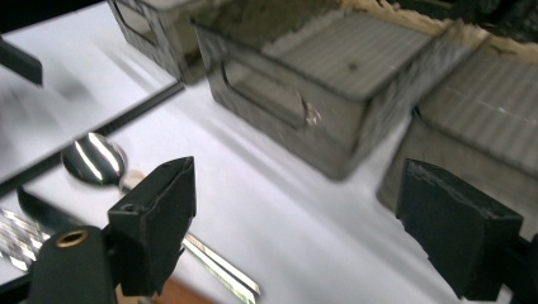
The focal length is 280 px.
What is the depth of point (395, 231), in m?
0.172
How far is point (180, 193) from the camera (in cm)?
8.0
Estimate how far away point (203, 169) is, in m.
0.212
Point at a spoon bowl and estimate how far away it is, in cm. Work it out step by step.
Pixel: (95, 157)
Edges: (84, 181), (106, 138)
Size in pixels = sqrt((106 - 84)^2 + (181 - 138)^2) = 48 px
Physical size: about 3.6 cm
Distance = focal length * physical size / size in pixels = 280 * 3.6 / 48 = 21.0 cm
